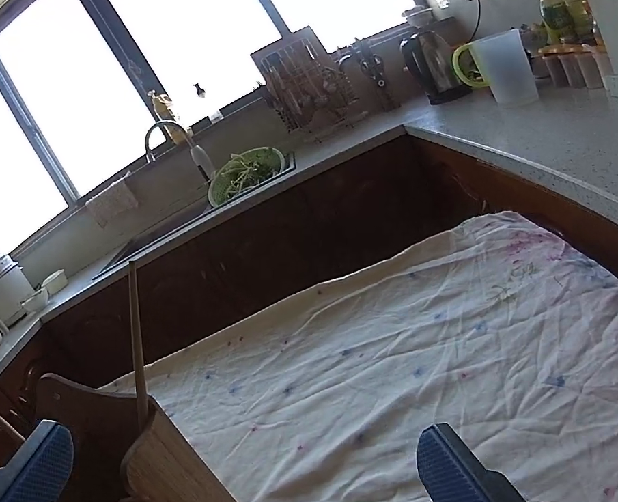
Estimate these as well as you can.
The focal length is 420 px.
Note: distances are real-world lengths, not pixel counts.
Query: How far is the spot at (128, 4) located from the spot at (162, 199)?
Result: 3.3 feet.
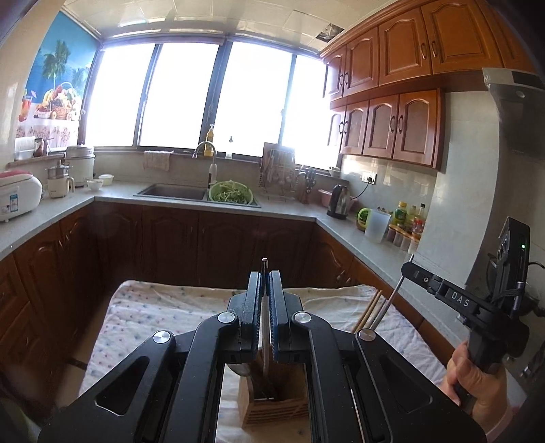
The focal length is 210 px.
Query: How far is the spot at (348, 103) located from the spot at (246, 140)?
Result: 3.0 feet.
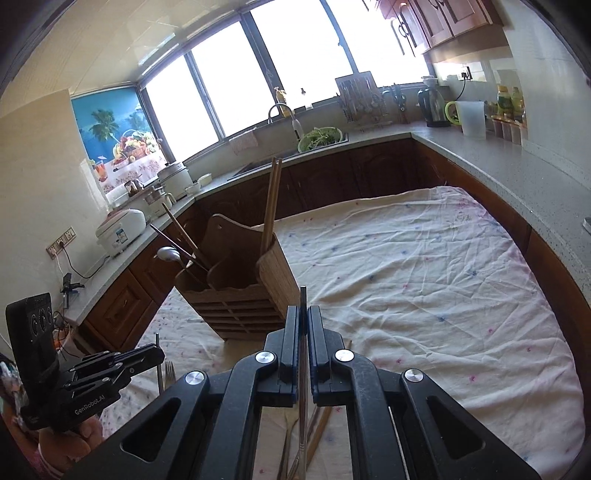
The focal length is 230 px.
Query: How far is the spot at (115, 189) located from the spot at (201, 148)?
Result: 3.2 feet.
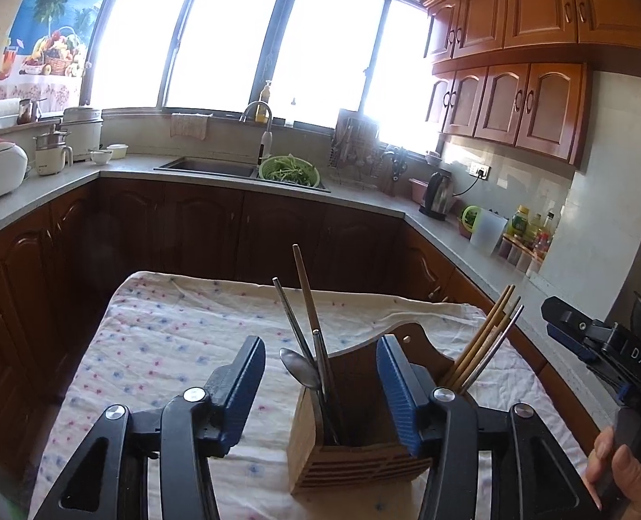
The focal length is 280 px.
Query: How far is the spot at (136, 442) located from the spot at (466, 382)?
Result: 0.8 feet.
